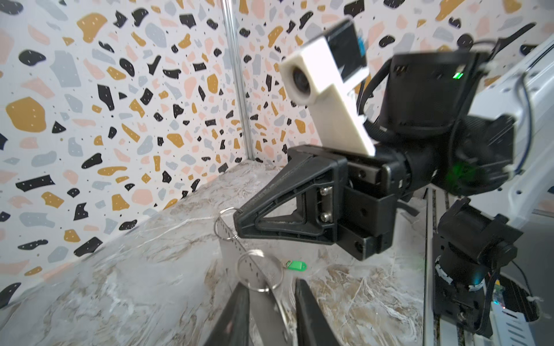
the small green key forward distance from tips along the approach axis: 23.8 cm
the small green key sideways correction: right by 5.2 cm
